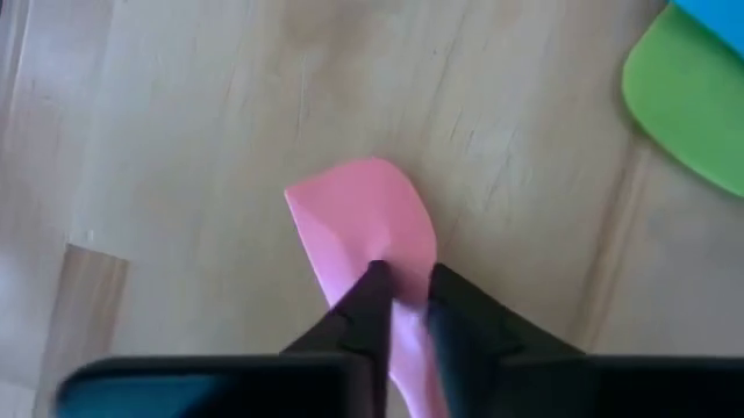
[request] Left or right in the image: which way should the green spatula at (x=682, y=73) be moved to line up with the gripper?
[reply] left
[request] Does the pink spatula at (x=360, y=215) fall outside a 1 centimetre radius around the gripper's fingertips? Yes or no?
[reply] yes
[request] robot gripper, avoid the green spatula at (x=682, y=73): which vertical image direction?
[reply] down
